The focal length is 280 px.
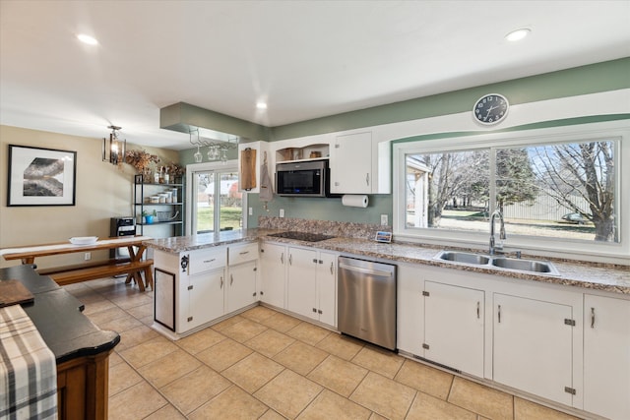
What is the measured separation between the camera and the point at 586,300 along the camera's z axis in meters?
1.78

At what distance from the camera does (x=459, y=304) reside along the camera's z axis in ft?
7.23

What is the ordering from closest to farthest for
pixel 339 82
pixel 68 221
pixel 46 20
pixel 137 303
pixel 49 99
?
pixel 46 20
pixel 339 82
pixel 49 99
pixel 137 303
pixel 68 221

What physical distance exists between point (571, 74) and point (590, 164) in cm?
73

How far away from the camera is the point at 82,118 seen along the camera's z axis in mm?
3688

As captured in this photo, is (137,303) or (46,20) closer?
(46,20)

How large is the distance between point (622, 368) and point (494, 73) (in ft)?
7.25

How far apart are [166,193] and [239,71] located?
4.35 m

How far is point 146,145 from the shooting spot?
5473 mm

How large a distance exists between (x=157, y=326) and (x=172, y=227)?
3.53 meters

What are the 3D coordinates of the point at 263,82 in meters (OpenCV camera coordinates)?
(-0.47, -1.16, 2.54)

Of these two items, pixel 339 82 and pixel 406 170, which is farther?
pixel 406 170

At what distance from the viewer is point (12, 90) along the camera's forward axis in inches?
109

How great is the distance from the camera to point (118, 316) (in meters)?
3.27

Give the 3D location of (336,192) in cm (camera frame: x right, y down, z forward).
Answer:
(25, -21, 323)

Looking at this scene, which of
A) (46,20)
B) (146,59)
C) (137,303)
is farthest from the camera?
(137,303)

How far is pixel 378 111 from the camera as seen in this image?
3158mm

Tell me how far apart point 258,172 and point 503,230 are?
2872 mm

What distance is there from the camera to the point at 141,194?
17.8ft

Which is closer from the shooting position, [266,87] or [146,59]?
[146,59]

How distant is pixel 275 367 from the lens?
2.32 m

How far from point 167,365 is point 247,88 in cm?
256

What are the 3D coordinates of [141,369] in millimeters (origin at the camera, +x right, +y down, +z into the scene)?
(-1420, 1303, 2279)
